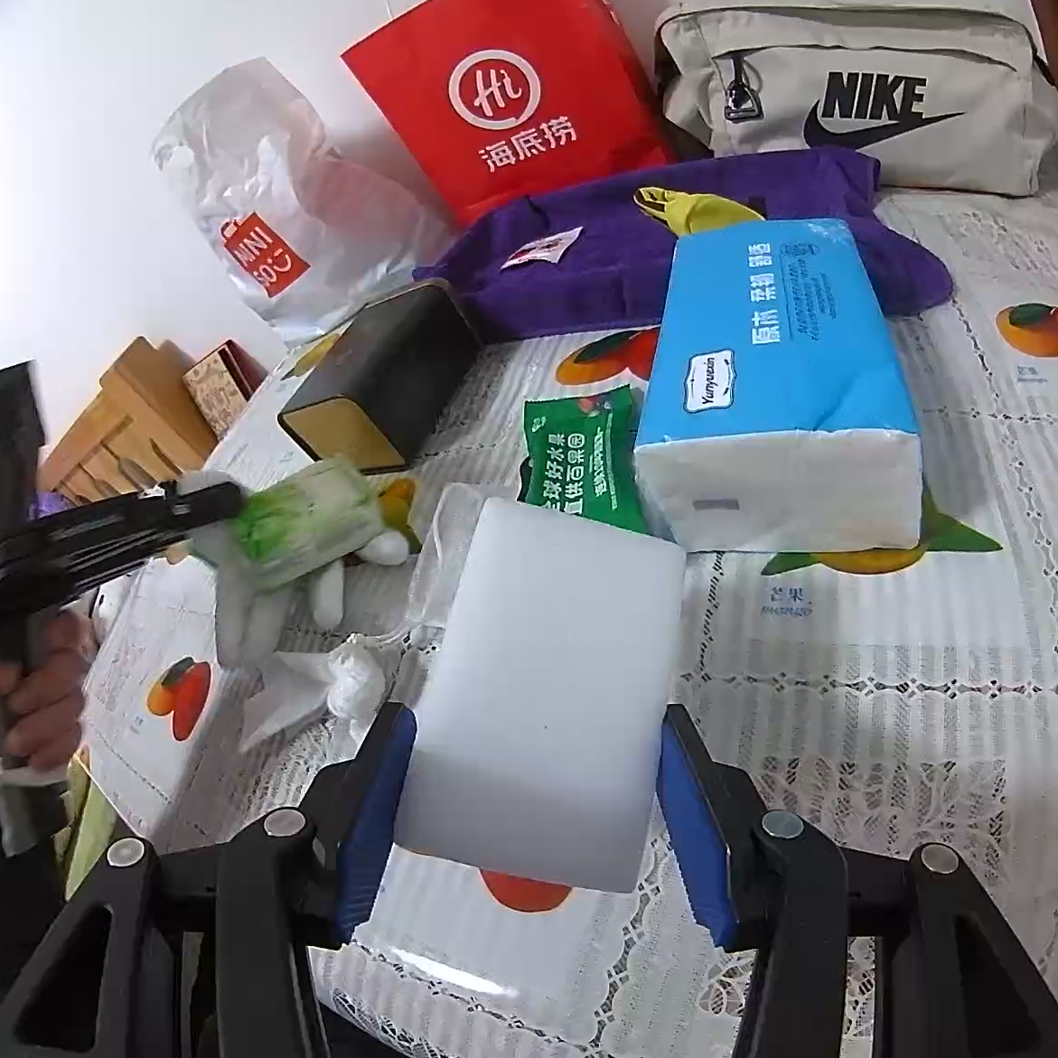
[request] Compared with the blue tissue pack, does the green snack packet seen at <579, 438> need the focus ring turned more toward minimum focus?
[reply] no
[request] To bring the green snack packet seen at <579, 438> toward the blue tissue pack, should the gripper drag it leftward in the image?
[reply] no
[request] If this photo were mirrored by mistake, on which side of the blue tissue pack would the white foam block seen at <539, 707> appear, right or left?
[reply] right
